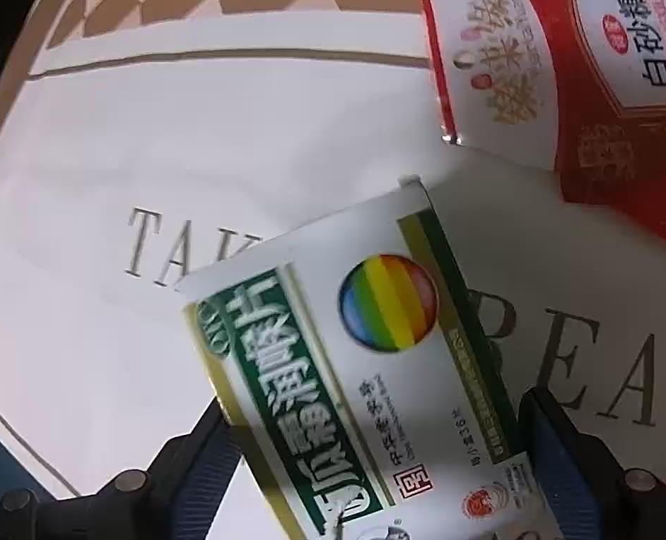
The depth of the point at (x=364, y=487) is 3.8 inches.
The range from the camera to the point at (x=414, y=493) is 3.7 inches.
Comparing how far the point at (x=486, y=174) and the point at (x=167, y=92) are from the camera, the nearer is the point at (x=486, y=174).
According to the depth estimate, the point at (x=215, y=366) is 3.9 inches from the camera.
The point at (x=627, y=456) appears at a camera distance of 3.5 inches.
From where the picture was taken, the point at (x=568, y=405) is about 3.9 inches away.
